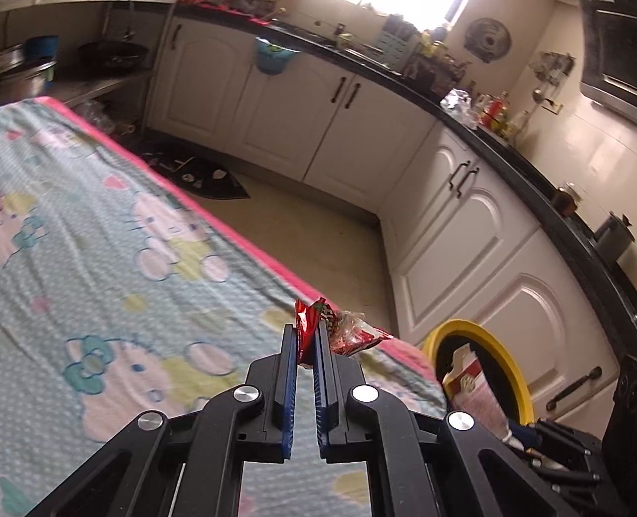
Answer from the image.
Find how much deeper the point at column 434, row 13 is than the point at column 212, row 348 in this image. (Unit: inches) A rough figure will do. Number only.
43
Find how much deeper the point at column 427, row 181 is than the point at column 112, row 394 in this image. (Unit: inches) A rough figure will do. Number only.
40
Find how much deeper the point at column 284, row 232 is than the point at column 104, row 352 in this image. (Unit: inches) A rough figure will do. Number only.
45
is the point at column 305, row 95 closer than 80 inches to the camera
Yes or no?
Yes.
